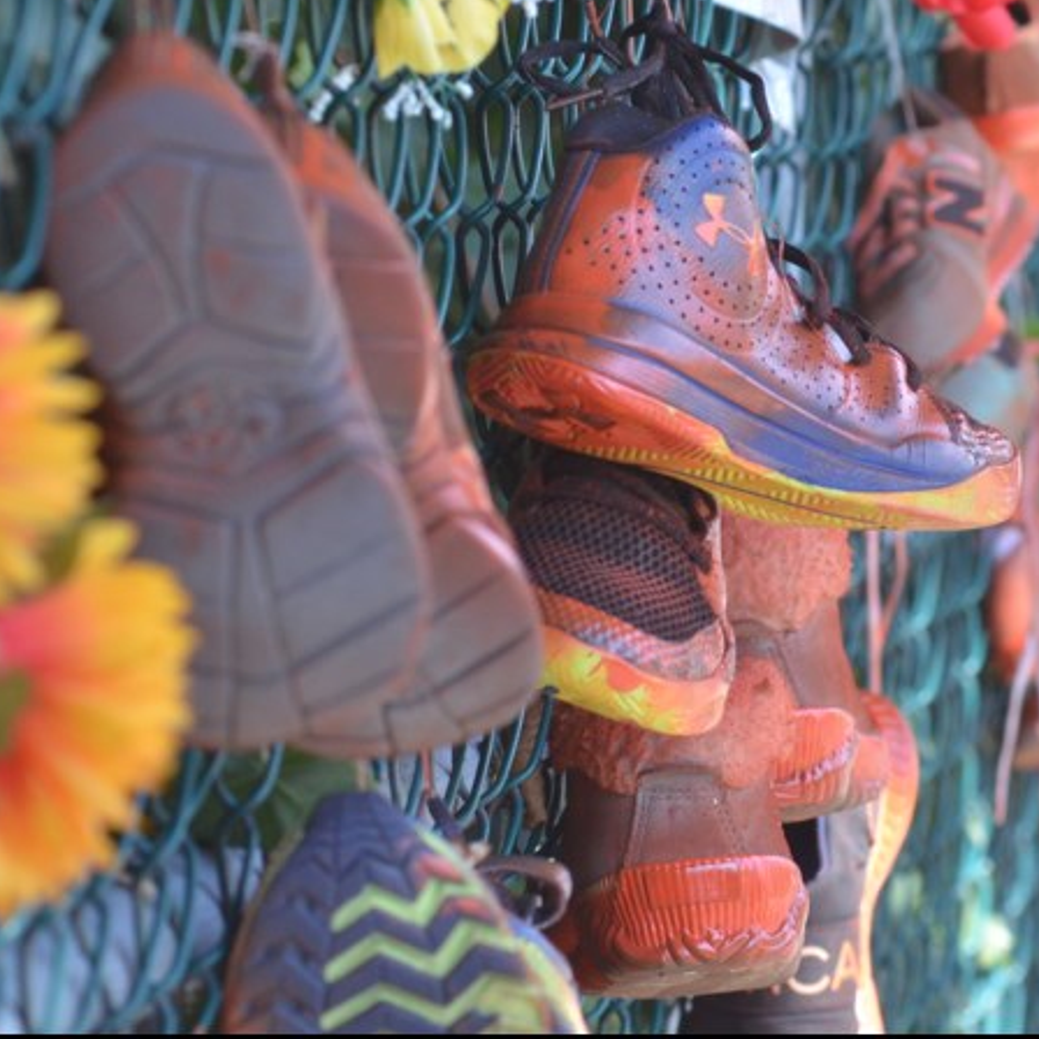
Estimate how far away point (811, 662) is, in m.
1.900
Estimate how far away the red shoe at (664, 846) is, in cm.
177.7
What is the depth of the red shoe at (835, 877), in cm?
208.6
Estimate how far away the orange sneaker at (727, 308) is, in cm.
158.7
